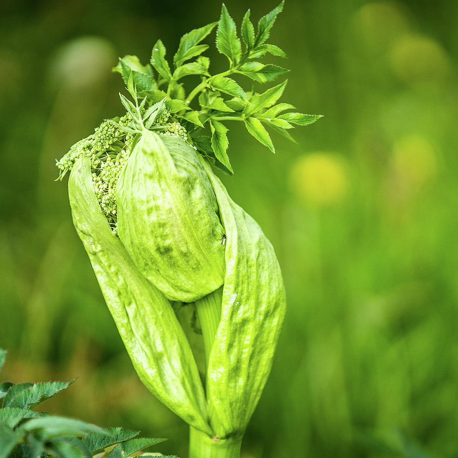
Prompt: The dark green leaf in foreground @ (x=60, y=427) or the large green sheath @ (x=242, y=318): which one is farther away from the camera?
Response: the large green sheath

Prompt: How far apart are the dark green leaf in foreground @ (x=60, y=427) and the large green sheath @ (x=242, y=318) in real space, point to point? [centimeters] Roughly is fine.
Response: 10 centimeters

